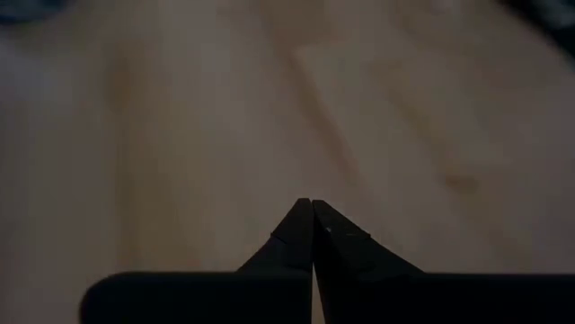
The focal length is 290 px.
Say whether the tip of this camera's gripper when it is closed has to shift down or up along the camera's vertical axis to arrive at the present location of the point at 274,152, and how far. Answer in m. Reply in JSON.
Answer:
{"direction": "up", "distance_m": 0.027}

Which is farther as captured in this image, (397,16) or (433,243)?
(397,16)

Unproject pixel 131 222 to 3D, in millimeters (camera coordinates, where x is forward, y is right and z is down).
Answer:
(162, -89, 33)

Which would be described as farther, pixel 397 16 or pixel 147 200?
pixel 397 16

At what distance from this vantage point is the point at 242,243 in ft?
0.516

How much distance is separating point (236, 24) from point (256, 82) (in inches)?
2.70

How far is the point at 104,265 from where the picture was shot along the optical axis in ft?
0.497

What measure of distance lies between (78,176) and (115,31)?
0.135 m

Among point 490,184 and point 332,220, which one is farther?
point 490,184

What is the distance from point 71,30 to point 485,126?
330 millimetres

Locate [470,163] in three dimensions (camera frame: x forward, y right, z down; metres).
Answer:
(0.180, 0.113, -0.001)

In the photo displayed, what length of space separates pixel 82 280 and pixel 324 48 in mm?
218

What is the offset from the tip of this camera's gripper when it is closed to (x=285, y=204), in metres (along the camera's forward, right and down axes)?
(0.058, -0.012, 0.004)

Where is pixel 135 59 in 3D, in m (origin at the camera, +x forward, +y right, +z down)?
(0.224, -0.120, -0.081)

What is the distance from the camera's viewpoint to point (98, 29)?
242 millimetres

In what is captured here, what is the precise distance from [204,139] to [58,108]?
110 mm

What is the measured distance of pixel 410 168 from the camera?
179 mm

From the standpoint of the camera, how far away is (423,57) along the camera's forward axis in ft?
0.739

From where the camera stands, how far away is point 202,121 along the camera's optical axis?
0.643ft

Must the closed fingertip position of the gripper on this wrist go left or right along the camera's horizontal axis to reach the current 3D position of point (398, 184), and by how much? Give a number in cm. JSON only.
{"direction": "right", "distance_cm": 5.5}

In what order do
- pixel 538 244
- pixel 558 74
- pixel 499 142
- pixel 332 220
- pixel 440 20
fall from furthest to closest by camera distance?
pixel 440 20 > pixel 558 74 > pixel 499 142 > pixel 538 244 > pixel 332 220

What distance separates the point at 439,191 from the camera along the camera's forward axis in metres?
0.172

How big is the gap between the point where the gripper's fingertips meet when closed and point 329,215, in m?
0.019

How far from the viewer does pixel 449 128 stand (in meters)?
0.193

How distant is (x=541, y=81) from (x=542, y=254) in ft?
0.442

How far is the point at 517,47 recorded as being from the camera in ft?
0.757

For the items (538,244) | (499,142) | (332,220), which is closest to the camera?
(332,220)
